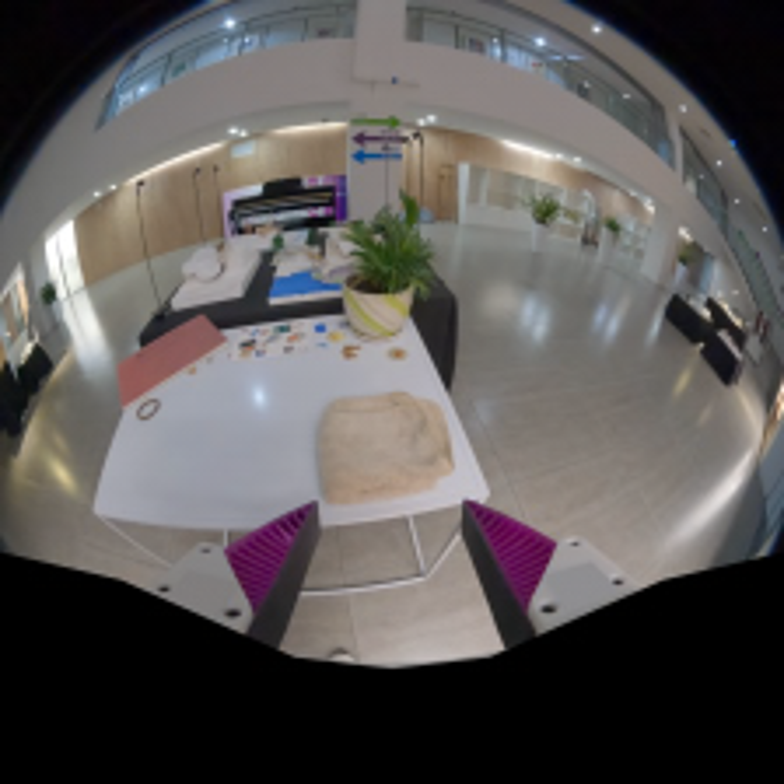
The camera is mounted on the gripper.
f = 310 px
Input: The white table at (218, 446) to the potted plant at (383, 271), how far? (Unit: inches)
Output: 20.1 in.
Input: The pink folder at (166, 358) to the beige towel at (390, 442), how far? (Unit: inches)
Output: 27.6 in.
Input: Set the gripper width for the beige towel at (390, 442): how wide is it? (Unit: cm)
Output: 22.1 cm.
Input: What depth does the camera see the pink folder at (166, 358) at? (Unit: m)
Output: 0.704 m.
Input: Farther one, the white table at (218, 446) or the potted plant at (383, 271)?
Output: The potted plant.
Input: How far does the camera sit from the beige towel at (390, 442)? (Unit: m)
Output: 0.524 m.
